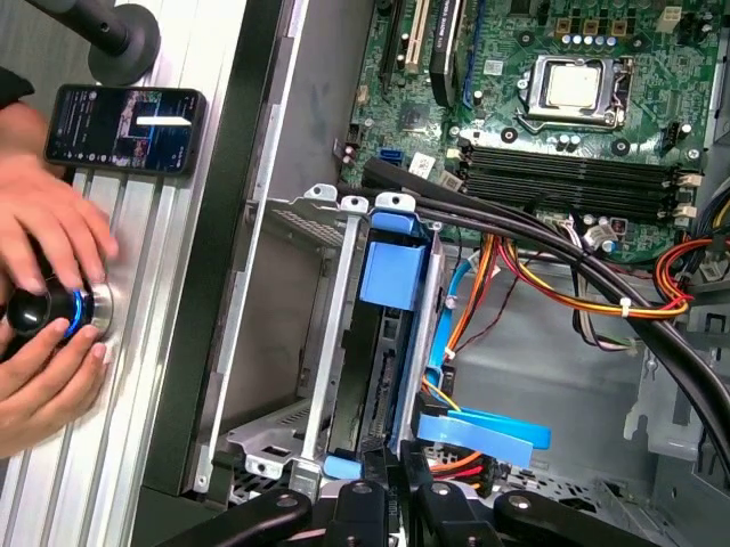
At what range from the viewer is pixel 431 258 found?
199 millimetres

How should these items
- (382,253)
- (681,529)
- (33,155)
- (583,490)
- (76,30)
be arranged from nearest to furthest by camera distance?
(382,253)
(681,529)
(583,490)
(76,30)
(33,155)

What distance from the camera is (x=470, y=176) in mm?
324

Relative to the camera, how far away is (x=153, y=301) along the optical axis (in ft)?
1.316

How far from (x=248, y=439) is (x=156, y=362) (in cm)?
22.7

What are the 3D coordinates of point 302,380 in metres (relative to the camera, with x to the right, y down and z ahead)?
(-0.049, 0.078, 0.351)

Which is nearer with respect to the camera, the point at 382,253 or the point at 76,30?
the point at 382,253

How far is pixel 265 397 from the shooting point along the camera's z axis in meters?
0.279

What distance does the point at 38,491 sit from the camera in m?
0.400

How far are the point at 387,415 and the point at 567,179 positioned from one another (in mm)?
216

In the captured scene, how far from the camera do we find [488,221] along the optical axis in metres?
0.257

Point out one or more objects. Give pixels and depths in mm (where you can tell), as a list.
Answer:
- blue data cable (480, 434)
- disk (392, 275): 190 mm
- phone (126, 128): 410 mm

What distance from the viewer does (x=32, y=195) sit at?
15.08 inches

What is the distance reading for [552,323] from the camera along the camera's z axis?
323 millimetres

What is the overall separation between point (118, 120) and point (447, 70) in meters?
0.313

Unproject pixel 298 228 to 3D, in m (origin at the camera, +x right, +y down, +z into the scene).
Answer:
(-0.042, -0.031, 0.280)

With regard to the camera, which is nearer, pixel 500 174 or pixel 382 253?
pixel 382 253

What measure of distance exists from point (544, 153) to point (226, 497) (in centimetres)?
29.1
